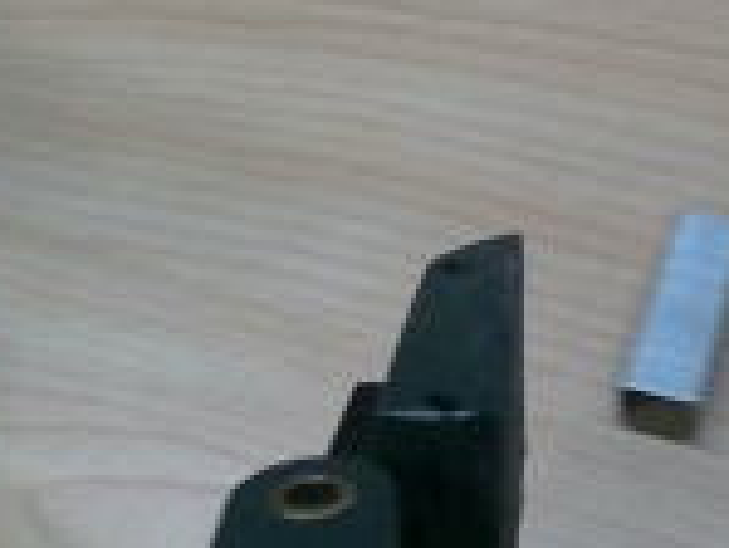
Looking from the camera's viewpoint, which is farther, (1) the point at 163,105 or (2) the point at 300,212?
(1) the point at 163,105

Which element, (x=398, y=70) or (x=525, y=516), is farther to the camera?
(x=398, y=70)

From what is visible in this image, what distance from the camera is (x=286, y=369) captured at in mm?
183

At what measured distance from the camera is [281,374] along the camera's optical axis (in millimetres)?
183

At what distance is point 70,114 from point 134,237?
0.040 m

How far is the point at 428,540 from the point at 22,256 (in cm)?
15.4

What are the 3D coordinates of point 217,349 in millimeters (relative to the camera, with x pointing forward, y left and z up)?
(189, 24, -13)

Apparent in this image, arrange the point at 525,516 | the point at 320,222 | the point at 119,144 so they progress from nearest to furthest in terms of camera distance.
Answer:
the point at 525,516
the point at 320,222
the point at 119,144

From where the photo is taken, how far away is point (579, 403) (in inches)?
6.55

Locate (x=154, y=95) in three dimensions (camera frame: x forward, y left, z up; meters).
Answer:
(0.232, 0.042, 0.037)

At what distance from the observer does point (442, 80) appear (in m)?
0.216

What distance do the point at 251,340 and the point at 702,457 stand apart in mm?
78

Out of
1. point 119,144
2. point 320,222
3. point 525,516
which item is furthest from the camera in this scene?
point 119,144

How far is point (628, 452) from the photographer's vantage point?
160mm

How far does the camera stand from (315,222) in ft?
0.661

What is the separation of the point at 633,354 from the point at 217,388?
7.0cm

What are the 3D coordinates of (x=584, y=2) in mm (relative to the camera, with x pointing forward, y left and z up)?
(221, -47, 58)

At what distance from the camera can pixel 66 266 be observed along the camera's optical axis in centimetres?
20.9

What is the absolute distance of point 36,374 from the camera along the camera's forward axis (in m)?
0.195

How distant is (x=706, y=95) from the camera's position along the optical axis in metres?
0.198

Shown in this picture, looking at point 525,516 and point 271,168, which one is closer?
point 525,516

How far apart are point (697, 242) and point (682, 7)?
0.071 metres
